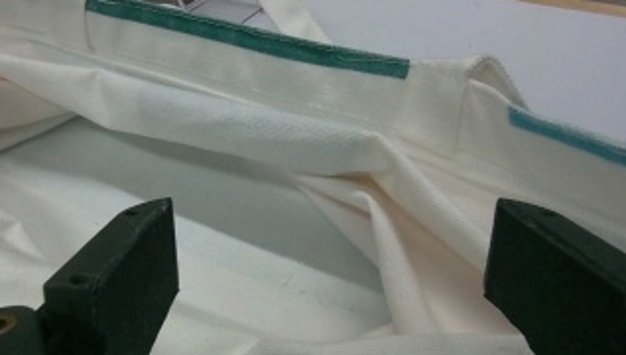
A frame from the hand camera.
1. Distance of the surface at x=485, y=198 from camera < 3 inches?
no
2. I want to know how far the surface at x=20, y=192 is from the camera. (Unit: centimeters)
roughly 20 centimeters
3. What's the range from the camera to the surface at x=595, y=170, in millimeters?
roughly 112 millimeters
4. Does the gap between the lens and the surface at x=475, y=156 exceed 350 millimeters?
no
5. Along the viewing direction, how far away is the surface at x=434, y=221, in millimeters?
roughly 136 millimeters
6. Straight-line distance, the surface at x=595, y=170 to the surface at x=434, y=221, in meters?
roughly 0.04 meters
